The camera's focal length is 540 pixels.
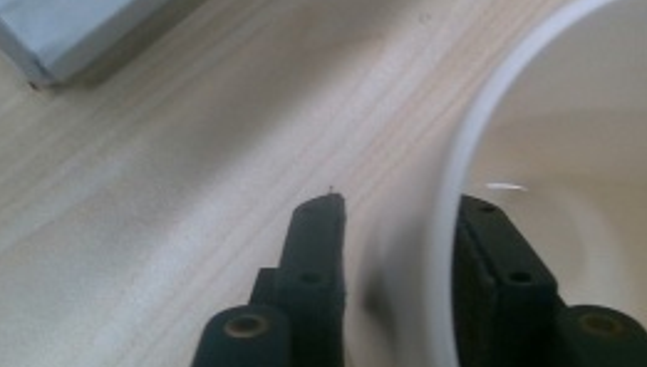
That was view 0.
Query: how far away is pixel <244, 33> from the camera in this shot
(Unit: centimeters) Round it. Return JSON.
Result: {"value_cm": 16}
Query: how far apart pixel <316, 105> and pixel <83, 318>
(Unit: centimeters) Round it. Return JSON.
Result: {"value_cm": 8}
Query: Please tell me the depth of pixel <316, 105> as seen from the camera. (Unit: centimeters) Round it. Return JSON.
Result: {"value_cm": 16}
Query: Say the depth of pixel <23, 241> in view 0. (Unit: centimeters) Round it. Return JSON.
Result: {"value_cm": 14}
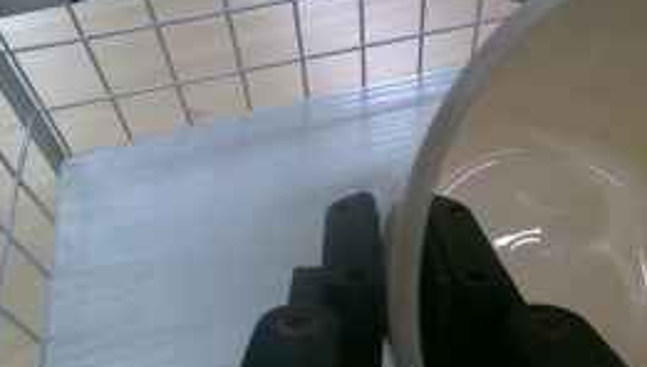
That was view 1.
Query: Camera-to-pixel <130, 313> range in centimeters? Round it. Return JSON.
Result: {"value_cm": 17}
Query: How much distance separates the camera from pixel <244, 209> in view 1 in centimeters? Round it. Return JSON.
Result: {"value_cm": 20}
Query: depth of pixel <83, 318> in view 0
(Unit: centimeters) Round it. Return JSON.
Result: {"value_cm": 14}
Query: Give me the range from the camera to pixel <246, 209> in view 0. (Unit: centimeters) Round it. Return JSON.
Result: {"value_cm": 15}
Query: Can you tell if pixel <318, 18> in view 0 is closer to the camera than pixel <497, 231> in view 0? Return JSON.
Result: {"value": false}
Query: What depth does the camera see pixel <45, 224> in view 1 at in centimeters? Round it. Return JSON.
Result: {"value_cm": 22}
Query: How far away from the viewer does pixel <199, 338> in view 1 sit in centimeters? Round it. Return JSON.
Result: {"value_cm": 16}
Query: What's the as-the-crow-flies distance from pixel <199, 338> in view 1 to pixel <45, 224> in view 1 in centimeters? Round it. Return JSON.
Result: {"value_cm": 9}
